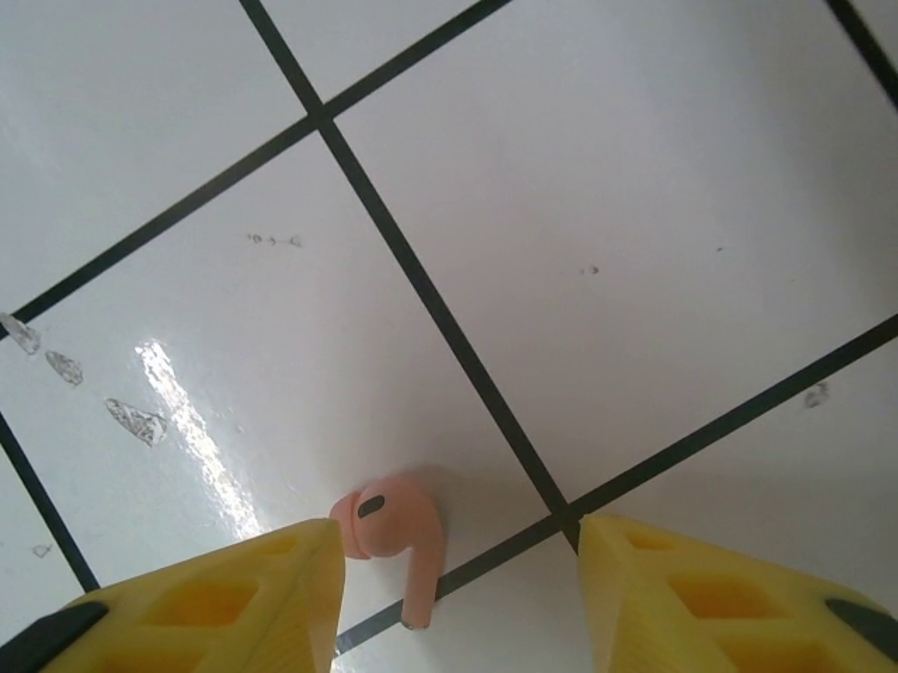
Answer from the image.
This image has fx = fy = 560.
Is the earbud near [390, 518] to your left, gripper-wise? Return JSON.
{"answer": true}
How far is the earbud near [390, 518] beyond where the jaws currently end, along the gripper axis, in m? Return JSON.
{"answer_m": 0.019}
